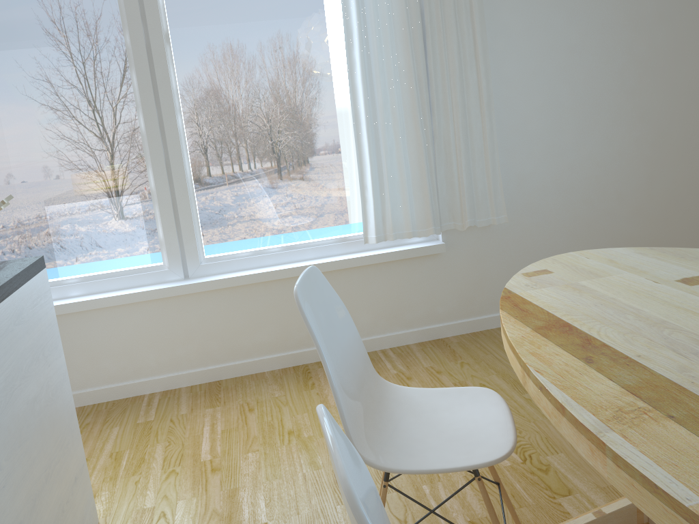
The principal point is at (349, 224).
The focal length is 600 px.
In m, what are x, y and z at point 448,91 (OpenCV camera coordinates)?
(0.50, -0.68, 3.08)

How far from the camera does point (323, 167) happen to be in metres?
3.19

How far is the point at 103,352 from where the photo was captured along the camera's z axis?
119 inches

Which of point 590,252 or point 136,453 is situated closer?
point 590,252

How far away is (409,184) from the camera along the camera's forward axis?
309 centimetres

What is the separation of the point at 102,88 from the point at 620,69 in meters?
2.74

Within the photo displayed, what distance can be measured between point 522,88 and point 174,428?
2.43m

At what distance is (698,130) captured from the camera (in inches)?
138

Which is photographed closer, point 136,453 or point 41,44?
point 136,453

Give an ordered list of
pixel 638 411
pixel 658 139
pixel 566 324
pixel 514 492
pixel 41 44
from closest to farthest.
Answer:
pixel 638 411 < pixel 566 324 < pixel 514 492 < pixel 41 44 < pixel 658 139

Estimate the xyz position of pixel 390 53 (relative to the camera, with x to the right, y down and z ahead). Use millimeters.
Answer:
(204, -840, 2979)

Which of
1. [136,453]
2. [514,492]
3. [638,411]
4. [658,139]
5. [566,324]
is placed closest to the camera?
[638,411]

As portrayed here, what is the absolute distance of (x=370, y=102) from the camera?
3.04 metres

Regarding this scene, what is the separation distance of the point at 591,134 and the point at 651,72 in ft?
1.61

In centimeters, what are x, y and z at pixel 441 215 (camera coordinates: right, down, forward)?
(48, -5, 316)

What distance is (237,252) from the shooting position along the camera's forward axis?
3156 millimetres

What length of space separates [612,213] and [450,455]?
2483 mm

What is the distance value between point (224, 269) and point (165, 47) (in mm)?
1139

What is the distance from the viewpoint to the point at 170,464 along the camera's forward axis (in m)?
2.39

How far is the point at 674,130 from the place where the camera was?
3.48m

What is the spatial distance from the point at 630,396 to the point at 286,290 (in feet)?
7.31

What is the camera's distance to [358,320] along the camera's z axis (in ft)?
10.7

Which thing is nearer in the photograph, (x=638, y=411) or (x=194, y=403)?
(x=638, y=411)
